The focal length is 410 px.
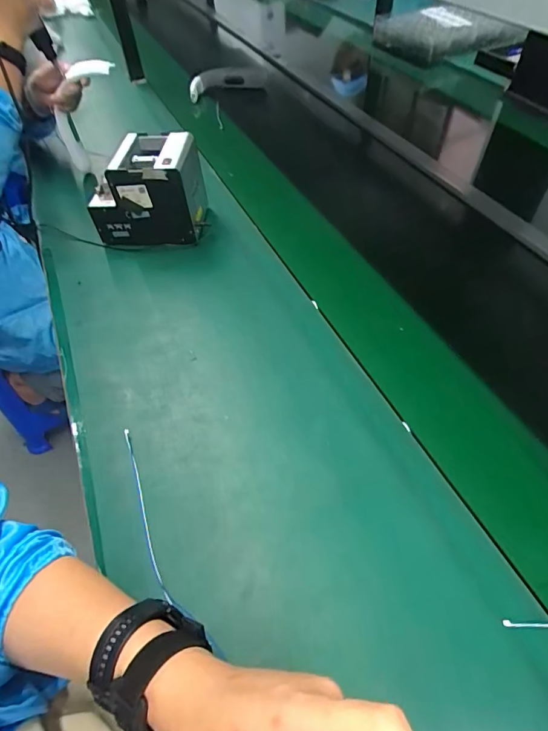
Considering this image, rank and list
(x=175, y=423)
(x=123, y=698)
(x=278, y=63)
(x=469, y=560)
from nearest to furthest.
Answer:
1. (x=123, y=698)
2. (x=469, y=560)
3. (x=175, y=423)
4. (x=278, y=63)

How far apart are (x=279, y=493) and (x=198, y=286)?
1.303 feet

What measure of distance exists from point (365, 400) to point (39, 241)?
2.314ft

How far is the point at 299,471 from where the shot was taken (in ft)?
1.609

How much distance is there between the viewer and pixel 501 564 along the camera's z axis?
1.380 ft

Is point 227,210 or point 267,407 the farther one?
point 227,210

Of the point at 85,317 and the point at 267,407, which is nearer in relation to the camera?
the point at 267,407

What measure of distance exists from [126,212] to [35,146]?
0.548 meters

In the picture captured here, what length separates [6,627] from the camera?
1.100ft

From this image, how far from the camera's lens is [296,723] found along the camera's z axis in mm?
204

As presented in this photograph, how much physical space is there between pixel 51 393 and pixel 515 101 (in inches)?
63.50

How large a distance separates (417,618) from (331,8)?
2327mm

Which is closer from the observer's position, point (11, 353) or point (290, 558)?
point (290, 558)

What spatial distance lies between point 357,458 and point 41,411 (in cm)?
111.9

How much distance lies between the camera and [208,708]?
23.2 cm

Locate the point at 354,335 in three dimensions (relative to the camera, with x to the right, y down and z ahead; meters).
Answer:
(0.151, -0.056, 0.780)

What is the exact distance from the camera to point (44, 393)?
1.212 metres

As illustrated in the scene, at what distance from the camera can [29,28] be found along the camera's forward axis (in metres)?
0.694

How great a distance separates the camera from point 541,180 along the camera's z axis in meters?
1.102

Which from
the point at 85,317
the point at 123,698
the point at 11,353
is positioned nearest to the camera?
the point at 123,698

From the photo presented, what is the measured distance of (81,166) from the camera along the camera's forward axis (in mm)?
970

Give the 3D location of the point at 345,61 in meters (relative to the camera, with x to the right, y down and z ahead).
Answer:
(0.389, -1.663, 2.268)

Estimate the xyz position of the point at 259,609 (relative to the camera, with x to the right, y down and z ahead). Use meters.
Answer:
(-0.015, 0.244, 0.415)
